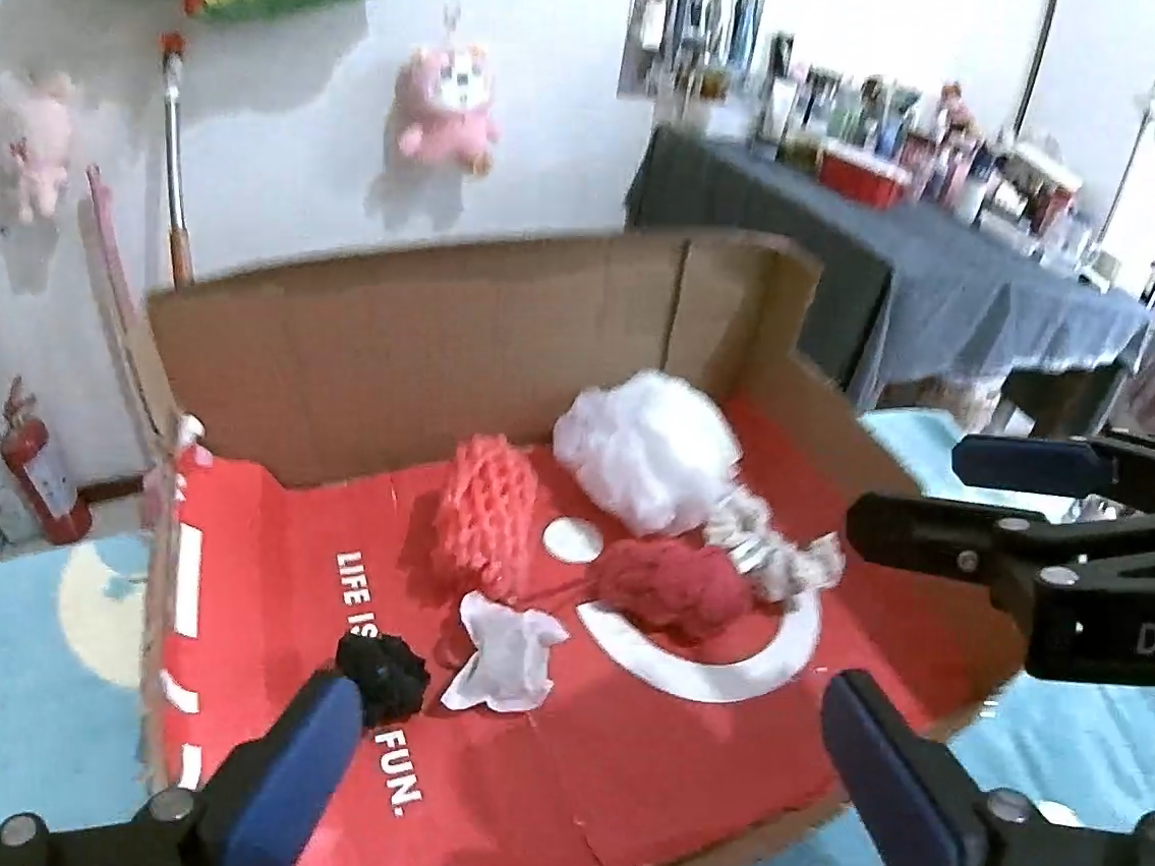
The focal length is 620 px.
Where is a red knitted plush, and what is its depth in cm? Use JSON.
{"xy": [487, 499], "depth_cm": 28.4}
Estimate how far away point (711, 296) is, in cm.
35.2
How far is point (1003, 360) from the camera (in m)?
0.893
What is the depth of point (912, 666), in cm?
29.5
